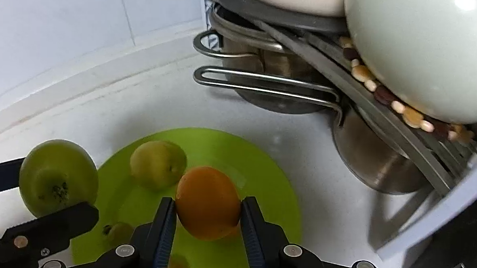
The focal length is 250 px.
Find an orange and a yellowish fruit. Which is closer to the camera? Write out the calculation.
Orange: at (207, 202), depth ≈ 10.9 cm
Yellowish fruit: at (158, 165), depth ≈ 22.6 cm
Compare the depths: 10.9 < 22.6
Closer: orange
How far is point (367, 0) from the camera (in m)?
0.113
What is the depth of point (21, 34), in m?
0.283
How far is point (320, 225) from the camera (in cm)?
21.5
